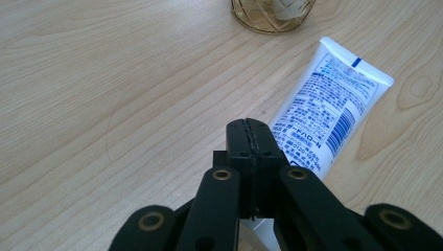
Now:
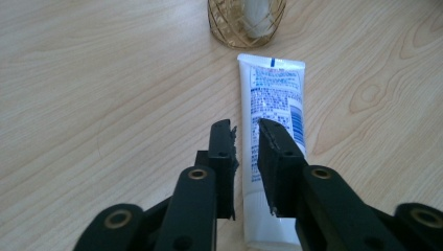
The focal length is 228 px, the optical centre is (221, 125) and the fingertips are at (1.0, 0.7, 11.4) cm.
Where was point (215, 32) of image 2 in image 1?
[239, 13]
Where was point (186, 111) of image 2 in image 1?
[208, 107]
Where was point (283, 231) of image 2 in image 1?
out of view
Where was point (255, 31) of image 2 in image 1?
[287, 12]
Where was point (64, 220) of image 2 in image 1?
[70, 237]
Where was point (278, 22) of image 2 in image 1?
[314, 1]
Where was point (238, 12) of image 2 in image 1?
out of view
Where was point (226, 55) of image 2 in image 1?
[251, 41]
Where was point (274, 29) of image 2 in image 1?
[308, 10]
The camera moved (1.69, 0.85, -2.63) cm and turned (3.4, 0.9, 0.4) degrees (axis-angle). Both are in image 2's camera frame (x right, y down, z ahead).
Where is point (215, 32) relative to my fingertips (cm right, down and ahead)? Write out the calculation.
Same point in image 1: (239, 13)
Lens distortion: small
Without the rotation = (239, 13) rotated by (-3.4, -0.9, -0.4) degrees = (234, 29)
Parallax in x = 234 - 215 = 19 px
Pixels from centre = 234 - 221 = 13 px
Depth = (focal length * move right - pixels from centre * move ahead) / parallax = (228 * 1.69 - 13 * (-2.63)) / 19 = (385.32 - (-34.19)) / 19 = 419.51 / 19 = 22.1 cm
Right of the camera = (x - centre x) * depth / focal length = (215 - 221) * 22.1 / 228 = -0.6 cm
Down from the camera = (y - centre y) * depth / focal length = (32 - 125) * 22.1 / 228 = -9.0 cm
Offset = (right, down, depth) - fingertips = (-0.6, -9.0, 22.1) - (1.0, 0.7, 11.4) = (-1.6, -9.7, 10.7) cm
Is that point where the fingertips would close? no
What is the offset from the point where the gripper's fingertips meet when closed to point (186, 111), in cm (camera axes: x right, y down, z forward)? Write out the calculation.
Same point in image 1: (208, 107)
Lens distortion: small
Without the rotation = (208, 107) rotated by (-3.4, -0.9, -0.4) degrees = (204, 121)
Parallax in x = 204 - 186 = 18 px
Pixels from centre = 204 - 221 = -17 px
Depth = (focal length * move right - pixels from centre * move ahead) / parallax = (228 * 1.69 - (-17) * (-2.63)) / 18 = (385.32 - 44.71) / 18 = 340.61 / 18 = 18.9 cm
Right of the camera = (x - centre x) * depth / focal length = (186 - 221) * 18.9 / 228 = -2.9 cm
Down from the camera = (y - centre y) * depth / focal length = (111 - 125) * 18.9 / 228 = -1.2 cm
Offset = (right, down, depth) - fingertips = (-2.9, -1.2, 18.9) - (1.0, 0.7, 11.4) = (-3.9, -1.9, 7.5) cm
Is that point where the fingertips would close? no
